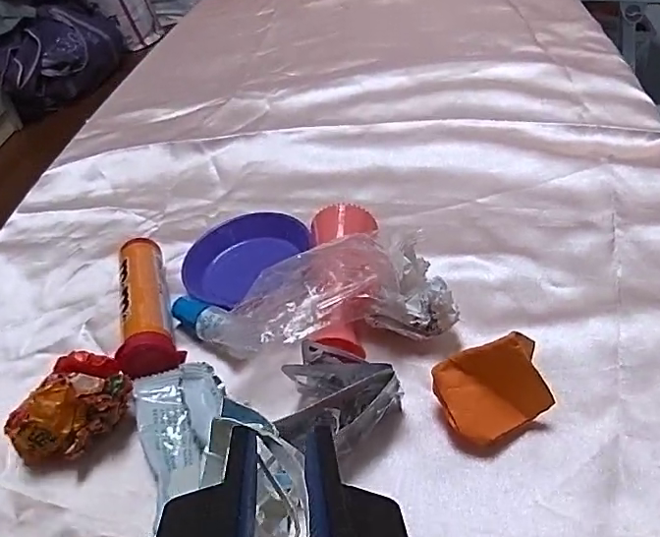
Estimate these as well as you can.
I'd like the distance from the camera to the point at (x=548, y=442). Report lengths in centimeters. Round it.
24 cm
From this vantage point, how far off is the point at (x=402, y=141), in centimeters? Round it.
42 cm
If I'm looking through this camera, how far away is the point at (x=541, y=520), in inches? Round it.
8 in
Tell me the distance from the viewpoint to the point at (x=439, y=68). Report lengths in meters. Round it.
0.50 m
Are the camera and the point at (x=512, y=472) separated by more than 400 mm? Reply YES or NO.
NO
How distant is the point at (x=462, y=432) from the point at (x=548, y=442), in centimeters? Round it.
4 cm
